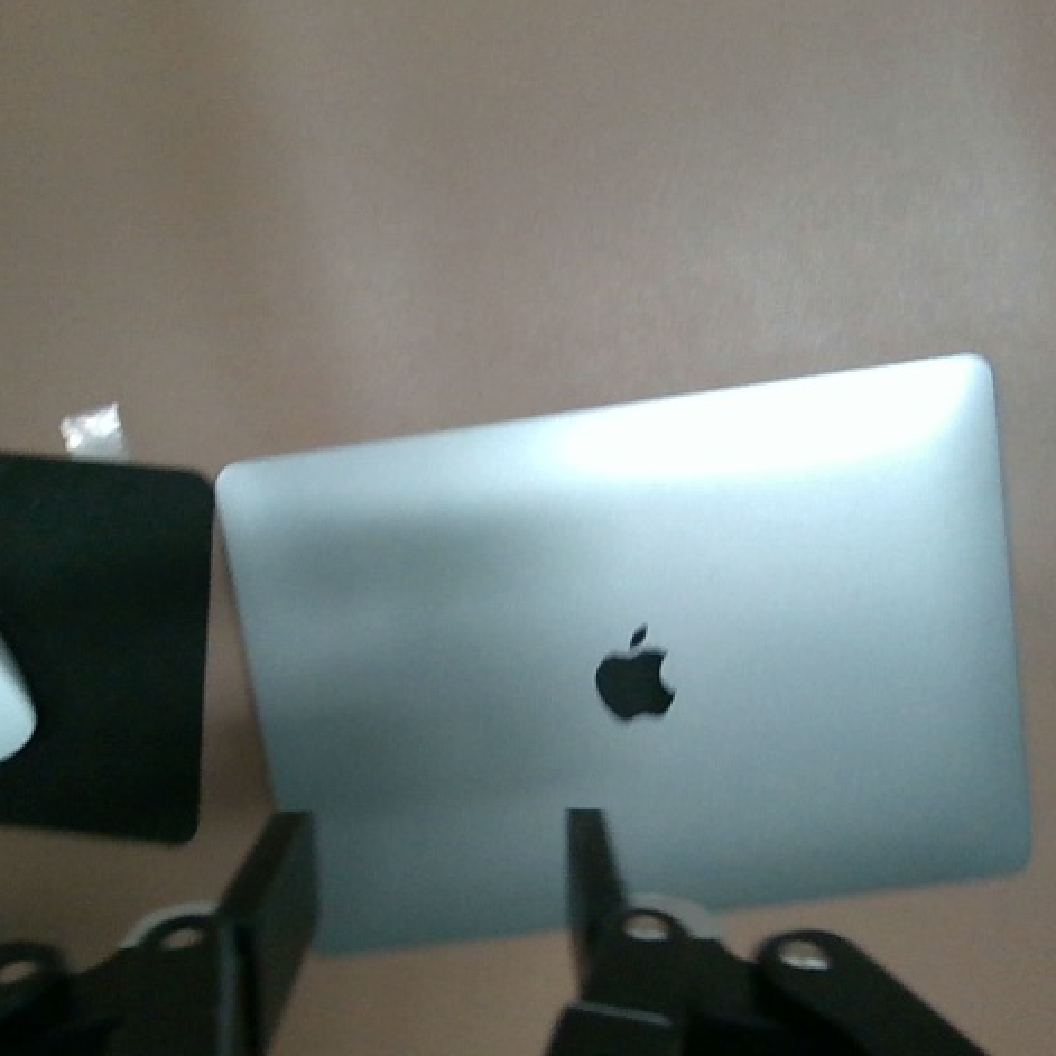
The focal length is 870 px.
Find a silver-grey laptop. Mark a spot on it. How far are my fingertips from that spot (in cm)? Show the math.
Where the fingertips would meet: pixel (441, 856), depth ~ 16.4 cm
Silver-grey laptop: pixel (709, 619), depth ~ 34.5 cm
Ahead = object depth - fingertip depth = 34.5 - 16.4 = 18.1 cm
Right of the fingertips ~ 9.5 cm
Down from the fingertips ~ -2.6 cm
Straight-line distance = sqrt(ahead**2 + right**2 + down**2) = sqrt(18.1**2 + 9.5**2 + (-2.6)**2) = 20.6 cm
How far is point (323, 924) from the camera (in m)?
0.367
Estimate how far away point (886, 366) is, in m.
0.337
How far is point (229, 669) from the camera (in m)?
0.361
